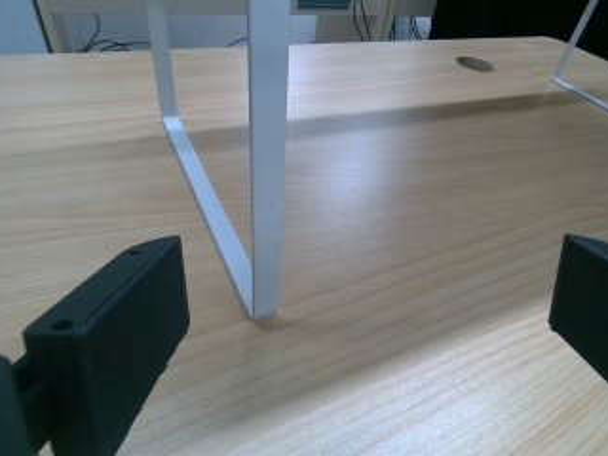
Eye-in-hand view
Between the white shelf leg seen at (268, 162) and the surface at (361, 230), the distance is 0.16 metres.
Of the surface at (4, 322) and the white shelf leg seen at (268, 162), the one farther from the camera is the surface at (4, 322).
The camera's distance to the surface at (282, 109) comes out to 0.16 metres.
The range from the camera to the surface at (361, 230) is 0.32 metres.
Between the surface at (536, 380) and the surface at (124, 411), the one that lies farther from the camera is the surface at (536, 380).
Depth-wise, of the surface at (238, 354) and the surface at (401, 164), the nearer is the surface at (238, 354).
